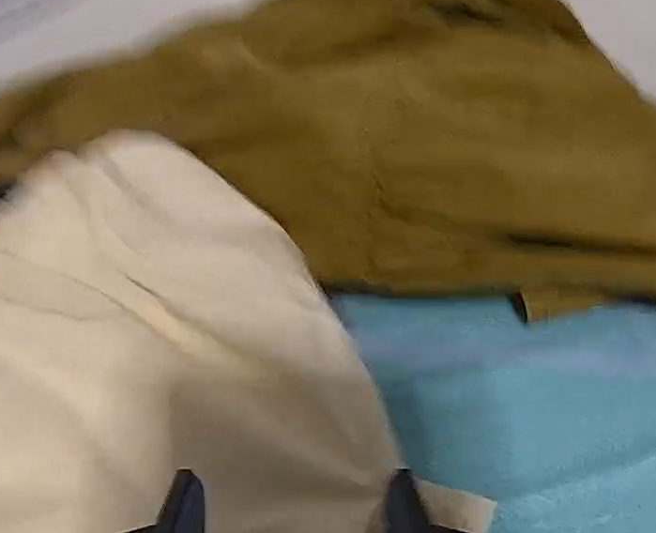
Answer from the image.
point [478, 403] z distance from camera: 17.7 centimetres
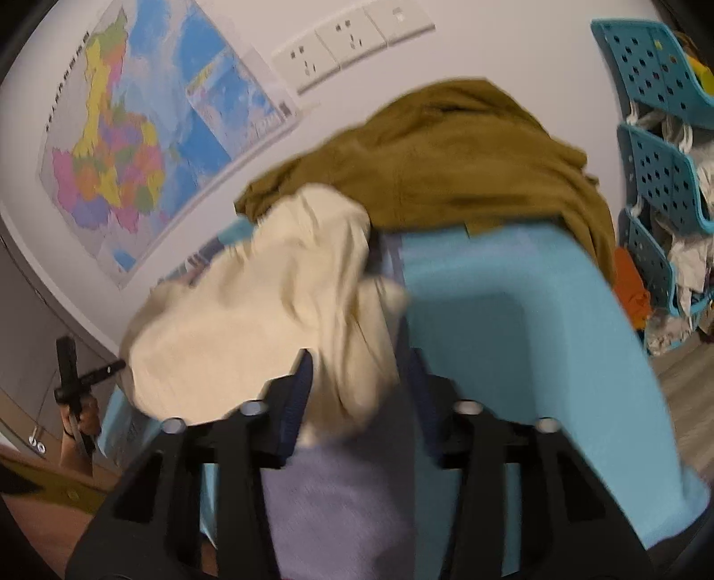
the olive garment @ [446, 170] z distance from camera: 20.3 centimetres
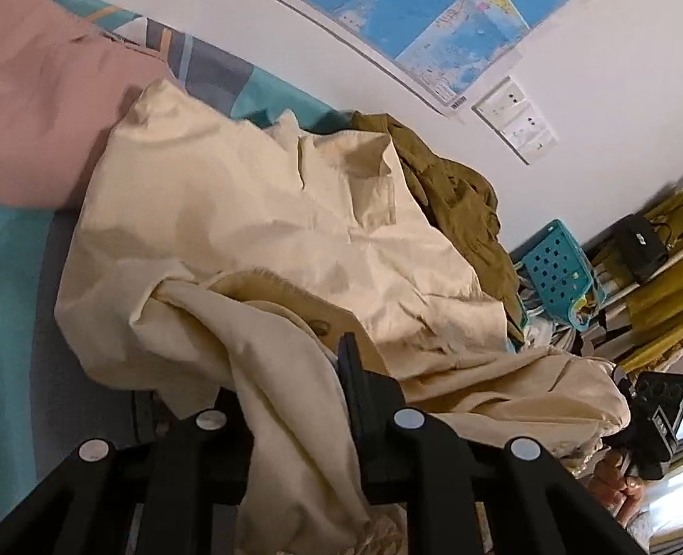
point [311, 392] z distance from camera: 8.9 centimetres
